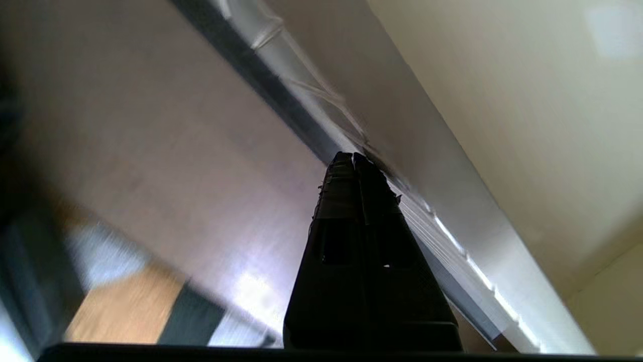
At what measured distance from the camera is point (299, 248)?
0.580 m

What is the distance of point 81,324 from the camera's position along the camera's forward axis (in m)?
0.517

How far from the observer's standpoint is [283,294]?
59.7 centimetres

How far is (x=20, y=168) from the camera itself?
0.434 meters

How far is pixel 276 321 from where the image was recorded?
2.000ft
